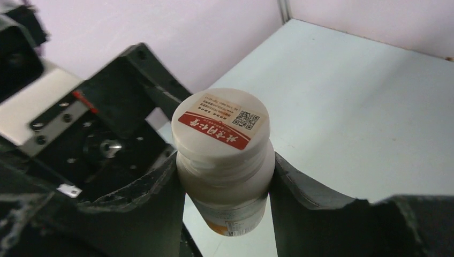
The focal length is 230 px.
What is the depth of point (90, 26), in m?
0.549
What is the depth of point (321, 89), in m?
0.613
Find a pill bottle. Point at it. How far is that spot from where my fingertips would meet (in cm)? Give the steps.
Where the fingertips would meet: pixel (228, 156), depth ≈ 14.9 cm
Pill bottle: pixel (219, 119), depth ≈ 9.0 cm
Ahead = object depth − fingertip depth = 9.0 − 14.9 = -5.9 cm
Right of the fingertips ≈ -0.3 cm
Down from the fingertips ≈ -2.1 cm
Total distance = √(ahead² + right² + down²) = √((-5.9)² + (-0.3)² + (-2.1)²) = 6.3 cm
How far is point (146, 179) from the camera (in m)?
0.097
